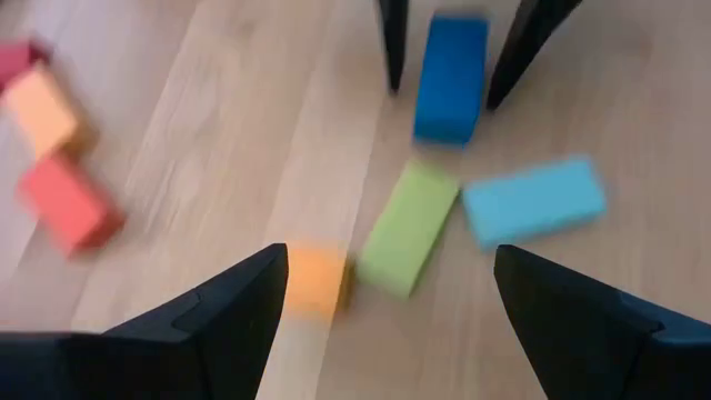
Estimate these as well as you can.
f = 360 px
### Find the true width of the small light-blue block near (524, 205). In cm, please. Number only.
3.0

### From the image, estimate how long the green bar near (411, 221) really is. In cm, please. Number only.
6.2

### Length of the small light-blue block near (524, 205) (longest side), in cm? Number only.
6.2

